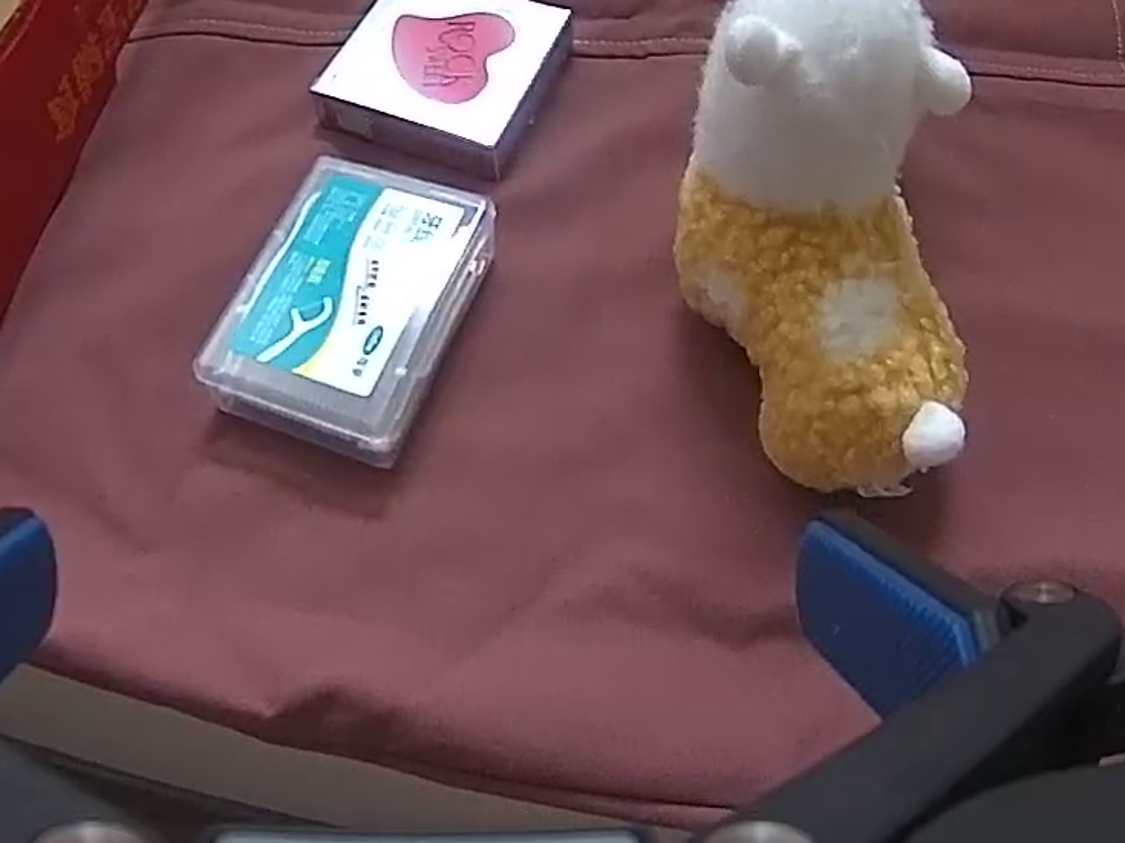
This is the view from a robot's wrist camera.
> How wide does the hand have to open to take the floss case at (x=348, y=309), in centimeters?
6.2 cm
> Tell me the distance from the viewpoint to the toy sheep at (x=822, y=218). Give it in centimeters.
27.0 cm
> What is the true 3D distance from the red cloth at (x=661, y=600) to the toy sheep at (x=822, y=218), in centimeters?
10.4 cm
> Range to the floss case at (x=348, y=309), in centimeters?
31.2 cm
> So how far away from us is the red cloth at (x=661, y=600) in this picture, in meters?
0.276 m
